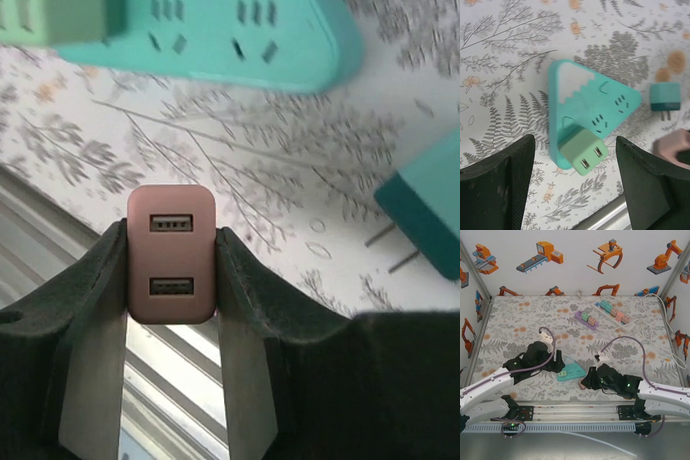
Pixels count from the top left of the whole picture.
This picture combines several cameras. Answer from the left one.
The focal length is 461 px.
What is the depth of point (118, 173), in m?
0.265
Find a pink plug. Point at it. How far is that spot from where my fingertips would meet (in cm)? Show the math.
Where the fingertips would meet: at (174, 237), depth ≈ 14.9 cm
Pink plug: at (170, 296), depth ≈ 12.6 cm
Ahead = object depth - fingertip depth = 12.6 - 14.9 = -2.3 cm
Right of the fingertips ≈ -0.1 cm
Down from the fingertips ≈ 1.4 cm
Total distance = sqrt(ahead^2 + right^2 + down^2) = sqrt((-2.3)^2 + (-0.1)^2 + 1.4^2) = 2.7 cm
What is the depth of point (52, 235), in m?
0.302
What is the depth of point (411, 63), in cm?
17.7
